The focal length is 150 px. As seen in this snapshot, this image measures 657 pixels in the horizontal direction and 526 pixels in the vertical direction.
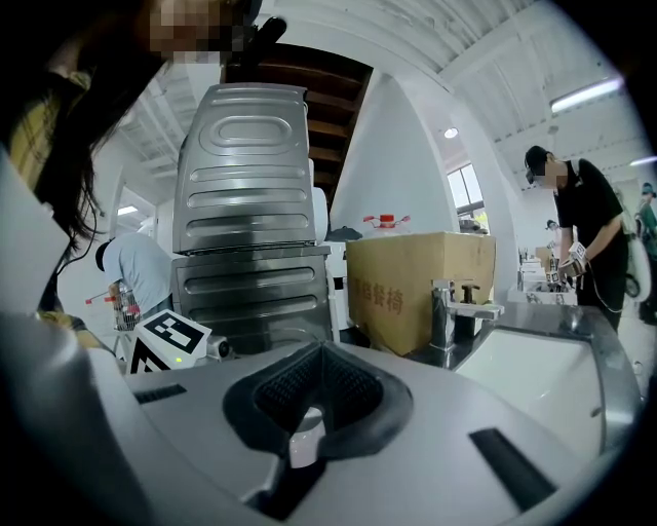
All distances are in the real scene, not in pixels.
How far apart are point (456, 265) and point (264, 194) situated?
0.621m

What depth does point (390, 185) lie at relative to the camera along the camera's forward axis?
1090 mm

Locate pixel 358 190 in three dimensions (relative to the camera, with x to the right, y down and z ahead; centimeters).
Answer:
(32.1, -74.7, 145.3)

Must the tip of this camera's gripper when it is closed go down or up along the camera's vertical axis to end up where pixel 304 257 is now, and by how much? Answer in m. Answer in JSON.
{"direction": "up", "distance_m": 0.077}

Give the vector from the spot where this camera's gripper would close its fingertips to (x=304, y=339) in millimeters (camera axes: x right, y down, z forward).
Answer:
(-67, 195, 376)

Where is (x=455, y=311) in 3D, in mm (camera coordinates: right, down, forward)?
(285, 104, 278)

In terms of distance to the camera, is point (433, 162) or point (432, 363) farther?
point (433, 162)

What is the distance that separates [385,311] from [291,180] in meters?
0.582

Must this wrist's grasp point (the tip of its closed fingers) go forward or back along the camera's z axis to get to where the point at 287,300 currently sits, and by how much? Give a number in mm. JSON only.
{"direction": "forward", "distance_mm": 364}

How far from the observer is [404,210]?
100.6 centimetres

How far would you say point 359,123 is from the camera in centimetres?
117.4

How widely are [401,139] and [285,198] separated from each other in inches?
42.59

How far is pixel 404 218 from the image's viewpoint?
1.873ft

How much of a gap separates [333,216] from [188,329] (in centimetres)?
198.5

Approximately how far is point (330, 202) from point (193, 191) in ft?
5.607

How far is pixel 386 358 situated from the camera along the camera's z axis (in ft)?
0.277

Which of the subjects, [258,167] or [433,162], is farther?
[433,162]

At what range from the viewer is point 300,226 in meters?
0.496

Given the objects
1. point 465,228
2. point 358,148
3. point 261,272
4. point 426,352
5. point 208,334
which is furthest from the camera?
point 358,148

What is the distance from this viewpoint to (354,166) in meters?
1.445

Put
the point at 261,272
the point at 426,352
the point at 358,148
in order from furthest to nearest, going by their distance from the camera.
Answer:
the point at 358,148
the point at 261,272
the point at 426,352

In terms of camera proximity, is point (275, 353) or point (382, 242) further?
point (382, 242)

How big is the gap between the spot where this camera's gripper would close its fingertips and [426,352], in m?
0.344

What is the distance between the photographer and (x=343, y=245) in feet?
4.026

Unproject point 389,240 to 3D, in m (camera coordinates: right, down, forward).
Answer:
(0.218, -0.084, 0.514)

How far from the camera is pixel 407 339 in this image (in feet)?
1.484

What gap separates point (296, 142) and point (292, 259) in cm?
44.9
